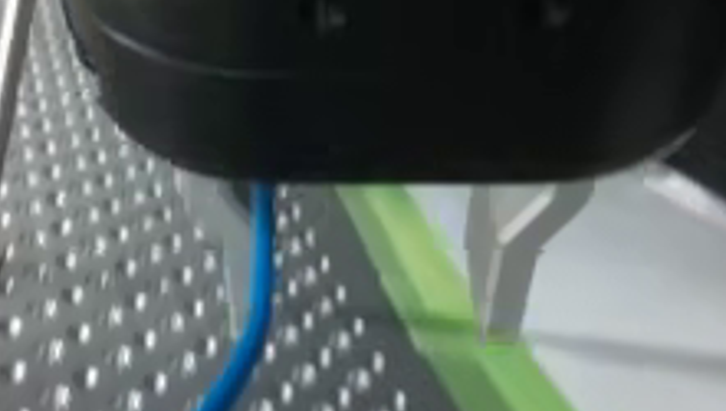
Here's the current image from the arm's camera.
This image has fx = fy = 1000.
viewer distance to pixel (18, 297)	11.6 inches
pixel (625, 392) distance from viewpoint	15.1 inches
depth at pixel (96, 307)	12.0 inches
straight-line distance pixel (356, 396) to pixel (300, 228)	4.2 inches
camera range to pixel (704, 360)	17.2 inches
